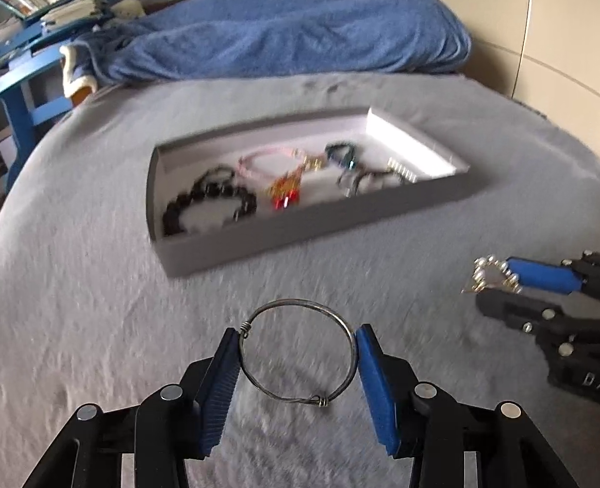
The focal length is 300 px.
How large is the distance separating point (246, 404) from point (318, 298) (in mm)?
83

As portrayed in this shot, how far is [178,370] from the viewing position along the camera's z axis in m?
0.16

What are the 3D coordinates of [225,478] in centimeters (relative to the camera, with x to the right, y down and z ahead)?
(-3.8, 11.5, 11.1)

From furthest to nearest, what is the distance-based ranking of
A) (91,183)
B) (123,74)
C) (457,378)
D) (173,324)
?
(123,74) → (91,183) → (173,324) → (457,378)

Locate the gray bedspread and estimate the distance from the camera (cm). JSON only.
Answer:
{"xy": [81, 329], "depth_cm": 17.0}

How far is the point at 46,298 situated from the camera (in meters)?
0.18

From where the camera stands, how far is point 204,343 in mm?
170

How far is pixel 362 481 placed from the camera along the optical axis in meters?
0.11

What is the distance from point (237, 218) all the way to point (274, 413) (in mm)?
154

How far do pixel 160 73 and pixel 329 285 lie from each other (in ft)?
2.88

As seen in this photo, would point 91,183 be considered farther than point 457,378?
Yes

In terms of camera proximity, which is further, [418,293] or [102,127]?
[102,127]

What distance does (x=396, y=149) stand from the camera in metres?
0.36

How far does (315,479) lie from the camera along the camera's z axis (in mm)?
112

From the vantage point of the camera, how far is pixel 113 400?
13.6 cm

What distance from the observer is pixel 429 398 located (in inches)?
2.73

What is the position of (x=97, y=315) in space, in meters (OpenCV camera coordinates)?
(-0.150, 0.050, 0.181)

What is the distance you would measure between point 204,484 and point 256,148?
346mm
